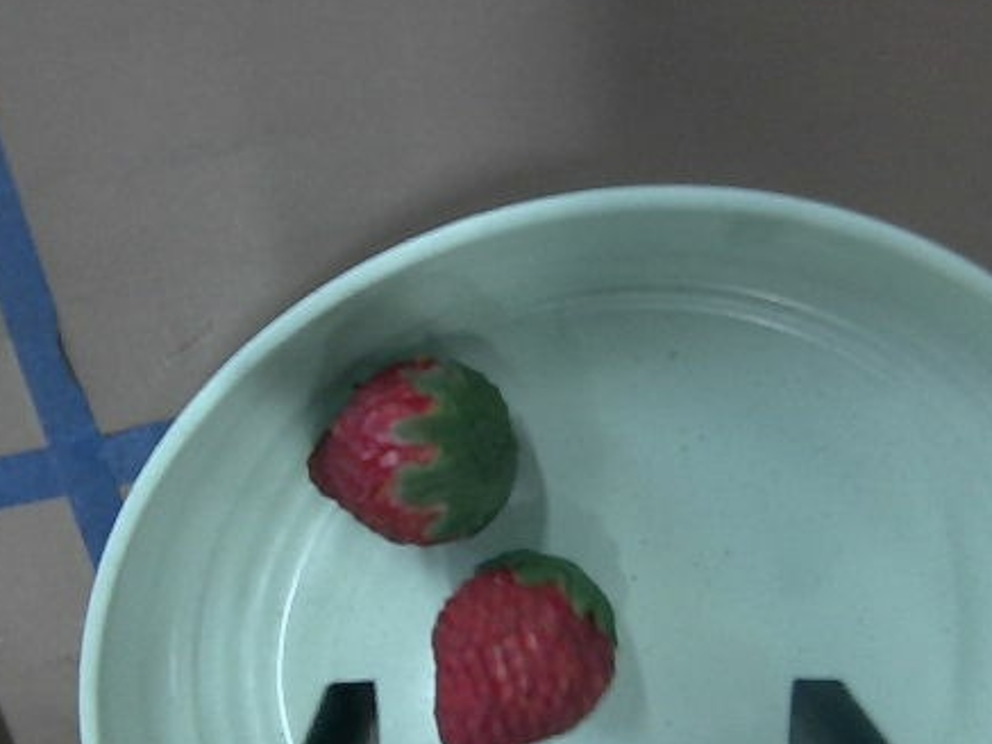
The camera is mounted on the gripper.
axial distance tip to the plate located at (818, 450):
0.037 metres
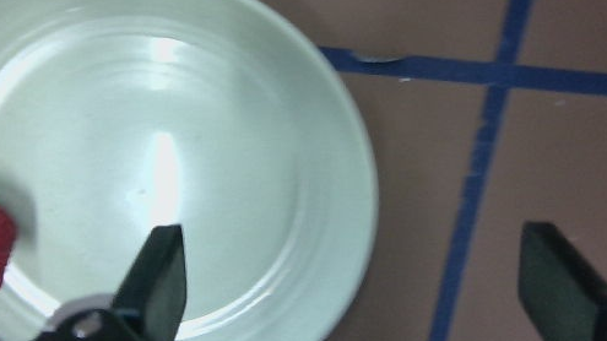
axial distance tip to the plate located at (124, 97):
0.076 metres
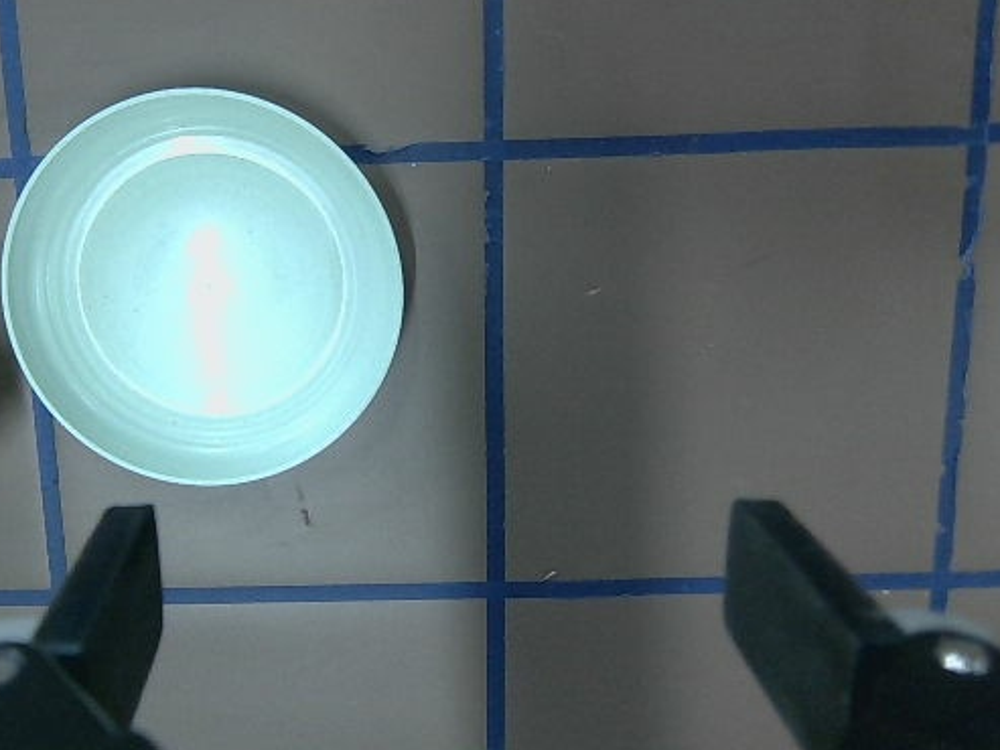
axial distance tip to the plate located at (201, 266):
0.324 metres
